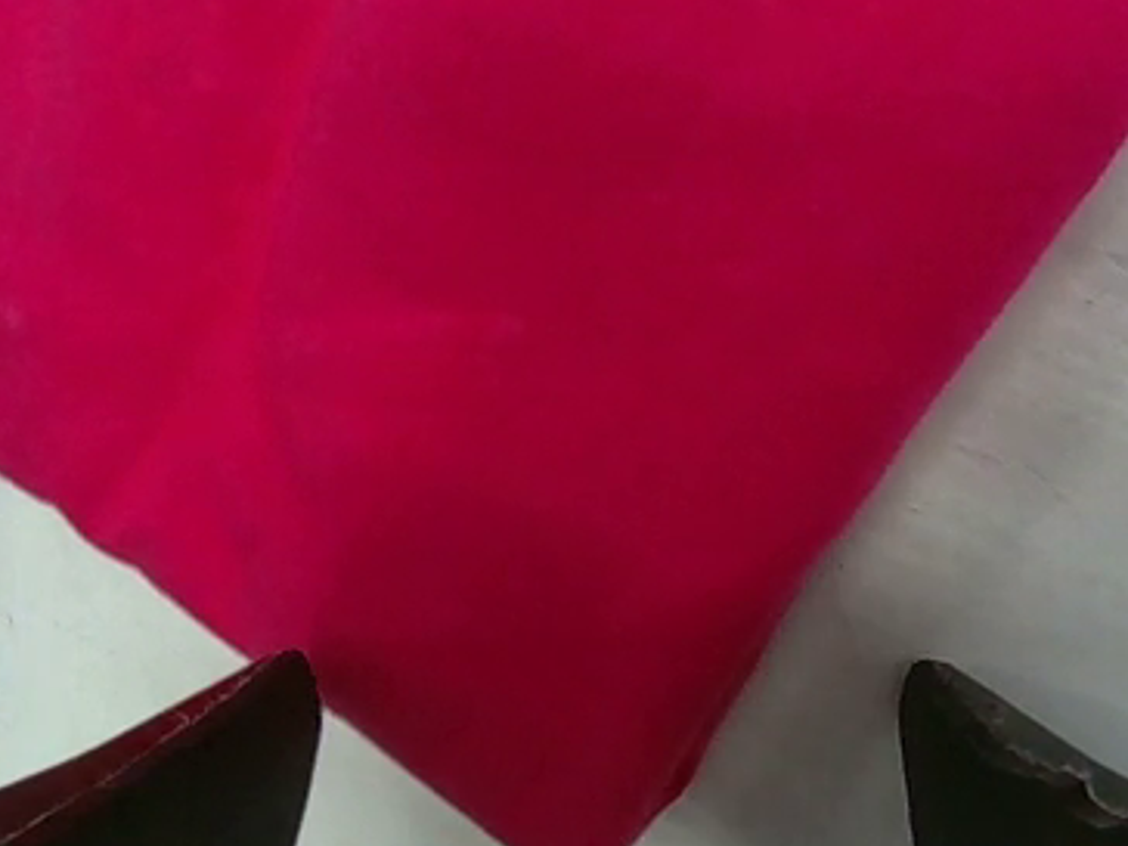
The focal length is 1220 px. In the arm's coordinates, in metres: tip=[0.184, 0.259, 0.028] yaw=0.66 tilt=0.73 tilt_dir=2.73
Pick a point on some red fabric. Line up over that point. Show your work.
Red fabric: at (460, 215)
Where the gripper would land: (606, 692)
Gap right in the picture: about -0.014 m
Gap up in the picture: about 0.057 m
Picture right, in the arm's axes = (cos(yaw), sin(yaw)) = (cos(0.66), sin(0.66)) = (0.790, 0.613)
Picture up, in the arm's axes = (-sin(yaw), cos(yaw)) = (-0.613, 0.790)
Move = gap right * picture right + gap up * picture up = -0.014 * (0.790, 0.613) + 0.057 * (-0.613, 0.790) = (-0.046, 0.036) m
New position = tip + move = (0.184, 0.259) + (-0.046, 0.036) = (0.138, 0.295) m
Distance to move = sqrt((-0.046)^2 + 0.036^2) = 0.058 m
Already lined up (within 0.02 m)? 0.058 >= 0.02, so no
